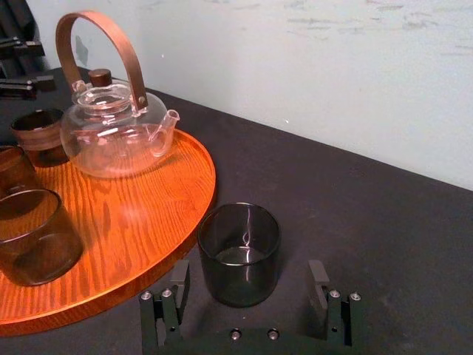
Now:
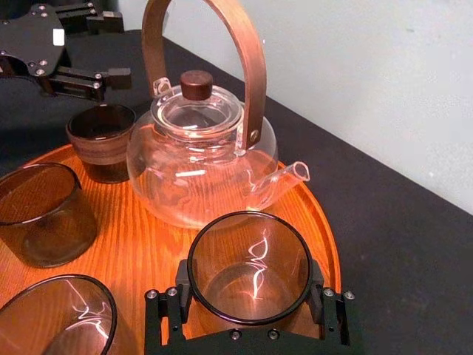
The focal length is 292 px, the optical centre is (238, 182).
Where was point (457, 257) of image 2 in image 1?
[299, 162]
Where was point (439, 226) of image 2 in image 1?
[290, 149]
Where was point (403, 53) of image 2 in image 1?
[244, 44]
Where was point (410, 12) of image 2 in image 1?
[239, 18]
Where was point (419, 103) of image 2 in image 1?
[263, 74]
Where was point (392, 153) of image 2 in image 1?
[261, 114]
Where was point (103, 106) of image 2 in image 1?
[39, 111]
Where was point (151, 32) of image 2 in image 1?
[64, 48]
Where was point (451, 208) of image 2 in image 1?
[300, 139]
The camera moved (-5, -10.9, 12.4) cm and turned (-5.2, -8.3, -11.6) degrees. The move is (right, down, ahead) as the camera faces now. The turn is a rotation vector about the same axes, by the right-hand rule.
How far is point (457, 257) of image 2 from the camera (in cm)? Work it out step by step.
Match in image 1: (299, 162)
Lens distortion: small
Corrected for the turn = (299, 162) rotated by (5.2, 8.3, 11.6) degrees = (351, 152)
Parallax in x = 351 - 457 = -106 px
Pixels from centre = 351 - 238 = 113 px
Depth = (focal length * move right - pixels from centre * move ahead) / parallax = (292 * (-5) - 113 * 12.4) / (-106) = (-1460 - 1401.2) / (-106) = -2861.2 / (-106) = 27.0 cm
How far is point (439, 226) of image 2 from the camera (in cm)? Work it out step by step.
Match in image 1: (290, 149)
Lens distortion: small
Corrected for the turn = (290, 149) rotated by (5.2, 8.3, 11.6) degrees = (345, 136)
Parallax in x = 345 - 439 = -94 px
Pixels from centre = 345 - 238 = 107 px
Depth = (focal length * move right - pixels from centre * move ahead) / parallax = (292 * (-5) - 107 * 12.4) / (-94) = (-1460 - 1326.8) / (-94) = -2786.8 / (-94) = 29.6 cm
